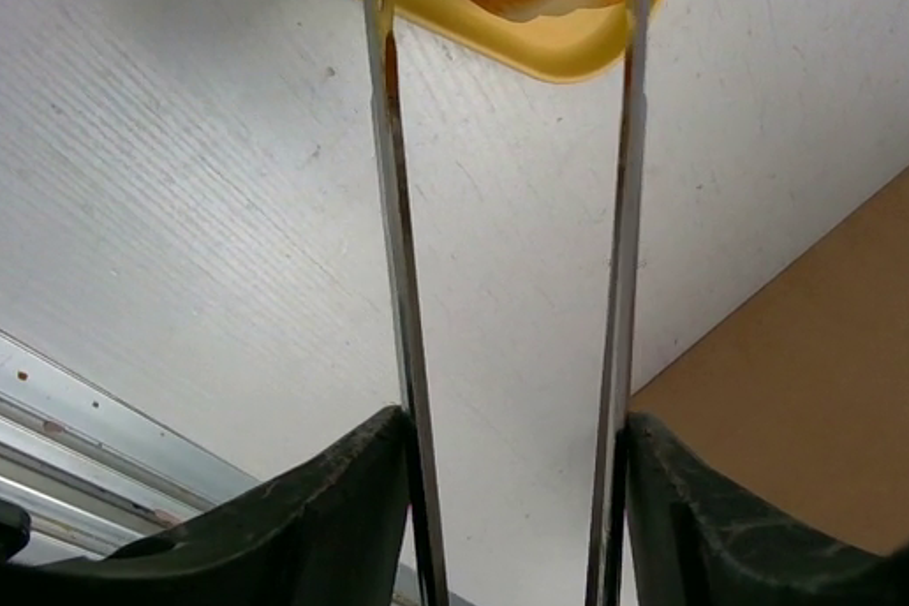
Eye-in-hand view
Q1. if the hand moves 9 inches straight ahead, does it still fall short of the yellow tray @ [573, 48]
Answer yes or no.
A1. No.

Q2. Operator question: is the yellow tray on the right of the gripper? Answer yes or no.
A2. Yes.

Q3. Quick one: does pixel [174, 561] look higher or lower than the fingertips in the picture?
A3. Lower.

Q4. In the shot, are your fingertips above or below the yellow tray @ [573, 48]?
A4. Below.

